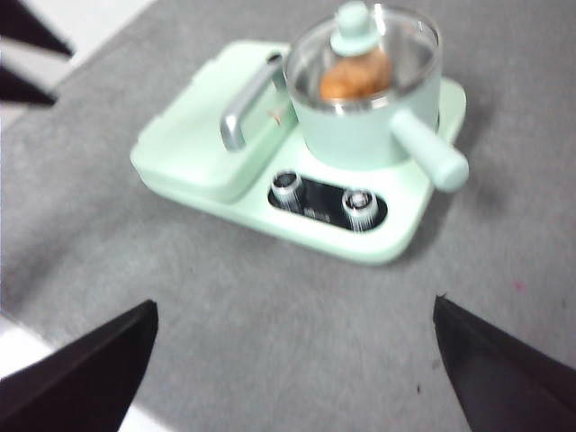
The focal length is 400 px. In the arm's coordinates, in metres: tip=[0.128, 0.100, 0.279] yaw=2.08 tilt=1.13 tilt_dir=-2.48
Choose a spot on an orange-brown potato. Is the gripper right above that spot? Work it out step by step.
Orange-brown potato: at (353, 80)
Spot straight below the gripper: below the image
Gap right in the image ≈ 0.025 m
Gap up in the image ≈ 0.307 m
Image right, in the arm's axes = (cos(yaw), sin(yaw)) = (cos(2.08), sin(2.08)) = (-0.487, 0.873)
Image up, in the arm's axes = (-sin(yaw), cos(yaw)) = (-0.873, -0.487)
Move = gap right × image right + gap up × image up = 0.025 × (-0.487, 0.873) + 0.307 × (-0.873, -0.487) = (-0.280, -0.128) m
Target = tip + move = (0.128, 0.100) + (-0.280, -0.128) = (-0.152, -0.028) m
Length of the move = √((-0.280)² + (-0.128)²) = 0.308 m
Lined up (within 0.02 m)? 0.308 ≥ 0.02, so no
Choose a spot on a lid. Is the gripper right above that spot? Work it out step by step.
Lid: at (396, 46)
Spot straight below the gripper: below the image
Gap right in the image ≈ 0.074 m
Gap up in the image ≈ 0.353 m
Image right, in the arm's axes = (cos(yaw), sin(yaw)) = (cos(2.08), sin(2.08)) = (-0.487, 0.873)
Image up, in the arm's axes = (-sin(yaw), cos(yaw)) = (-0.873, -0.487)
Move = gap right × image right + gap up × image up = 0.074 × (-0.487, 0.873) + 0.353 × (-0.873, -0.487) = (-0.344, -0.107) m
Target = tip + move = (0.128, 0.100) + (-0.344, -0.107) = (-0.216, -0.007) m
Length of the move = √((-0.344)² + (-0.107)²) = 0.360 m
Lined up (within 0.02 m)? 0.360 ≥ 0.02, so no
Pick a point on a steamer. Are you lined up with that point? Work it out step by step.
Steamer: at (364, 126)
Spot straight below the gripper: below the image
Gap right in the image ≈ 0.027 m
Gap up in the image ≈ 0.258 m
Image right, in the arm's axes = (cos(yaw), sin(yaw)) = (cos(2.08), sin(2.08)) = (-0.487, 0.873)
Image up, in the arm's axes = (-sin(yaw), cos(yaw)) = (-0.873, -0.487)
Move = gap right × image right + gap up × image up = 0.027 × (-0.487, 0.873) + 0.258 × (-0.873, -0.487) = (-0.238, -0.102) m
Target = tip + move = (0.128, 0.100) + (-0.238, -0.102) = (-0.110, -0.002) m
Length of the move = √((-0.238)² + (-0.102)²) = 0.259 m
Lined up (within 0.02 m)? 0.259 ≥ 0.02, so no
